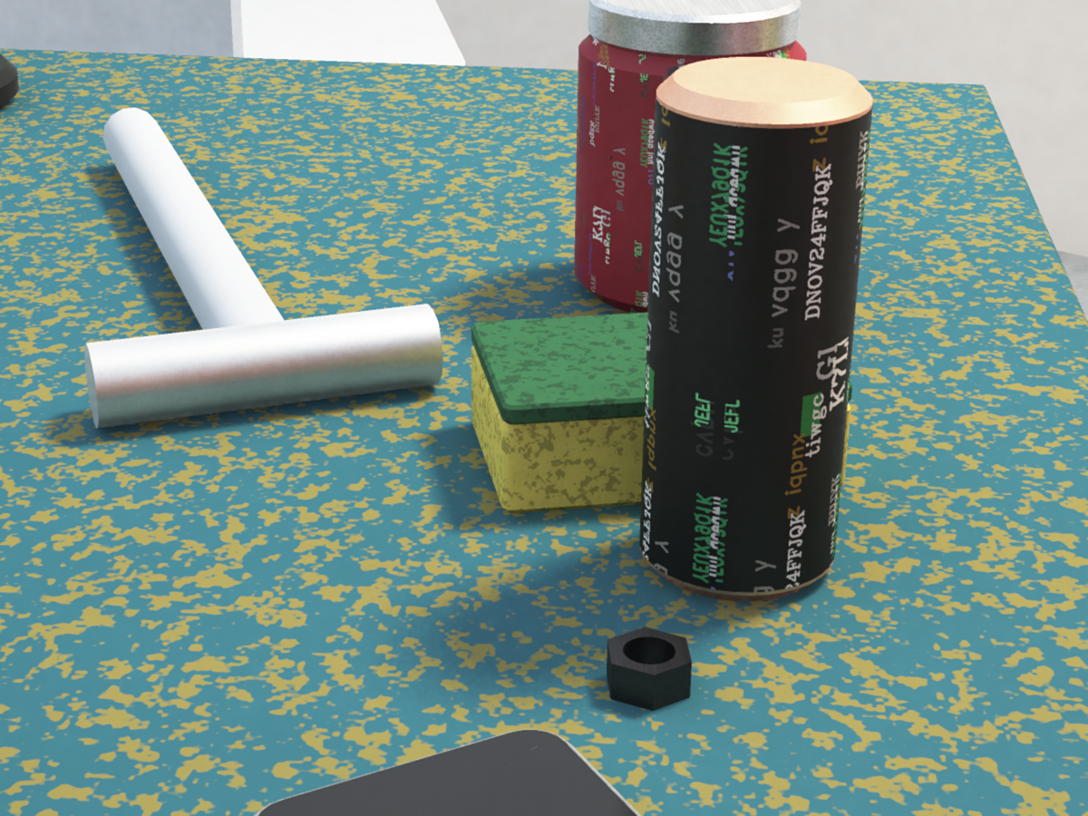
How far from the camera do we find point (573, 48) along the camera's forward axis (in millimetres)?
3274

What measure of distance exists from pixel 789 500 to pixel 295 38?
66.06 inches

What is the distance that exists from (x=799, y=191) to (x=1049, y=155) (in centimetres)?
249.1

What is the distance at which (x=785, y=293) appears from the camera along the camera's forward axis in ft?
1.522

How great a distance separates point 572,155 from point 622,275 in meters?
0.205

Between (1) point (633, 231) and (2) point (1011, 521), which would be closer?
(2) point (1011, 521)

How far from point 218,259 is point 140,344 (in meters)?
0.082

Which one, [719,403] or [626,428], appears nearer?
[719,403]

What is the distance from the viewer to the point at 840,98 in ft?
1.491

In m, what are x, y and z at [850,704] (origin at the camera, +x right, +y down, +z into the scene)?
(0.074, 0.071, 0.458)

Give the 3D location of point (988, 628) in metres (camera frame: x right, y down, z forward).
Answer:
(0.114, 0.057, 0.492)

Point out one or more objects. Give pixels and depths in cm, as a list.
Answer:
- hammer [236,316]: 62.0 cm
- nut [648,668]: 45.3 cm

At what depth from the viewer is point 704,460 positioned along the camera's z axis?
19.09 inches

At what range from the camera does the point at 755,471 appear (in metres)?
0.483

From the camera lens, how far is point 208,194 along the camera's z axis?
2.676 ft

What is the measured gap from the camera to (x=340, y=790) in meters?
0.410

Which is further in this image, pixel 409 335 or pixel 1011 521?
pixel 409 335

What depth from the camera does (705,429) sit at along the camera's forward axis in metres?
0.481
